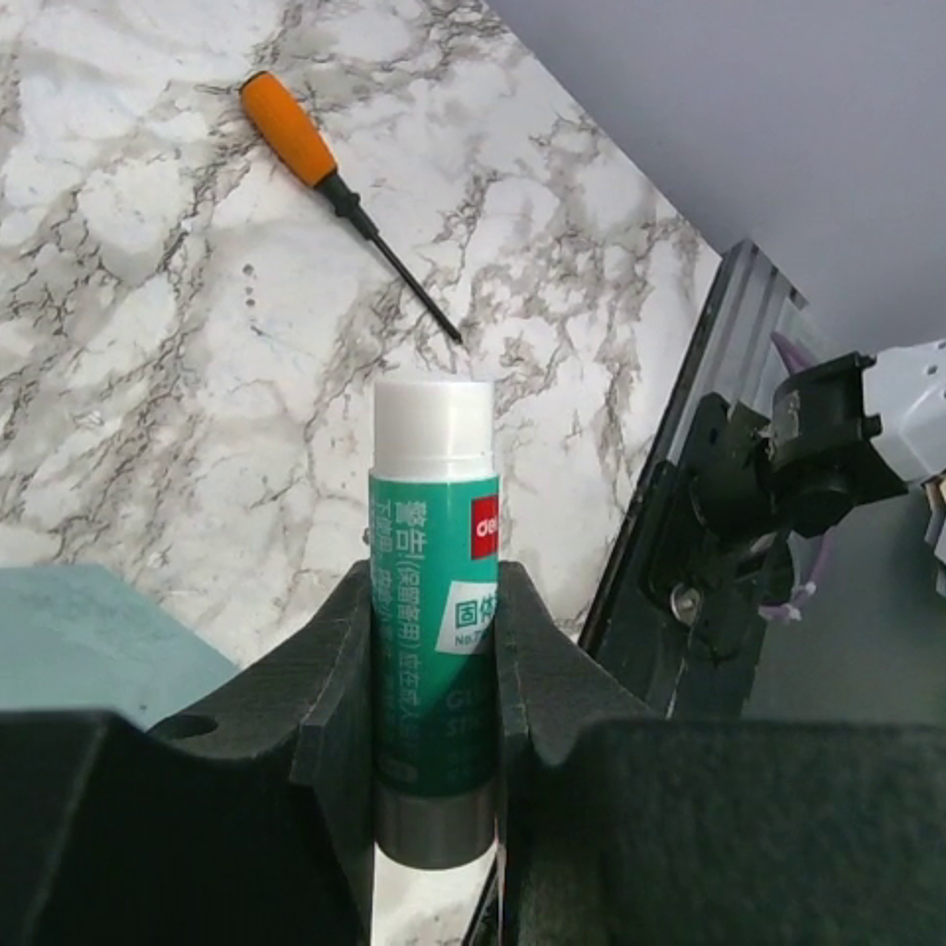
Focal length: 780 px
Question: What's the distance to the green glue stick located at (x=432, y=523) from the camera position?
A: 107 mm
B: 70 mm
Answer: A

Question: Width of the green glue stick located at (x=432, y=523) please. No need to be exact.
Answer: 18 mm

